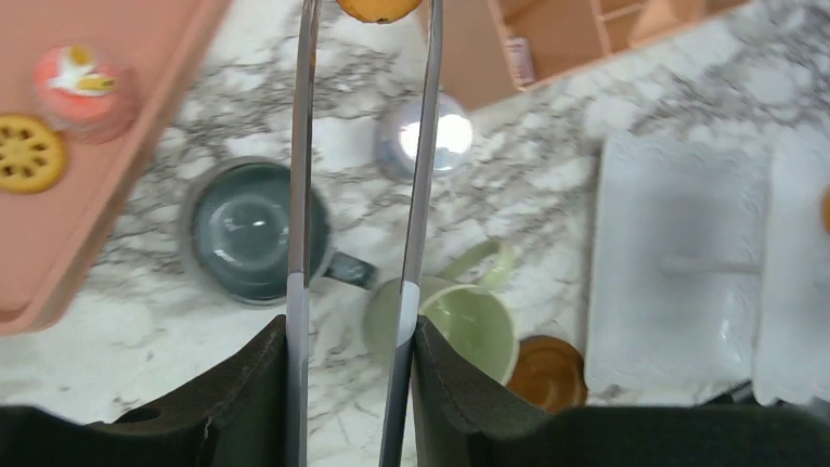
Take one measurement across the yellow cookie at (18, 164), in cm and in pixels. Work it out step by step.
Physical span ≈ 4.5 cm
Edges: (18, 114), (18, 193)
Span in the image = 193 − 114 = 79 px
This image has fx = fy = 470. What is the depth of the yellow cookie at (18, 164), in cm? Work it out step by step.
Distance from the camera = focal length × physical span / span in the image = 470 × 4.5 / 79 = 26.8 cm
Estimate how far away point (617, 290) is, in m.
0.46
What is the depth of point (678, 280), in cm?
49.0
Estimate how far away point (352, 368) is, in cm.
37.7
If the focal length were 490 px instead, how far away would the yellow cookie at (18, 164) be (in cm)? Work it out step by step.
Distance from the camera = focal length × physical span / span in the image = 490 × 4.5 / 79 = 27.9 cm
